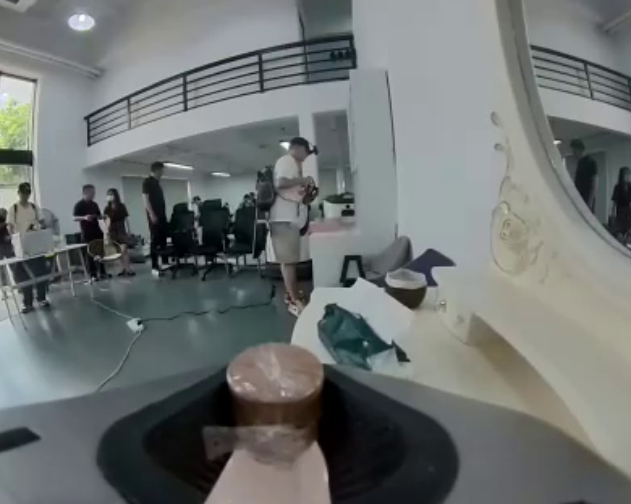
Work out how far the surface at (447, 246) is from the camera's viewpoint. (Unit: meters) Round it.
0.8 meters
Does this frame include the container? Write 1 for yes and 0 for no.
1
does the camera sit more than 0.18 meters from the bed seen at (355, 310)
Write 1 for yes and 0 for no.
I'd need a view that shows the bed, and this one doesn't.
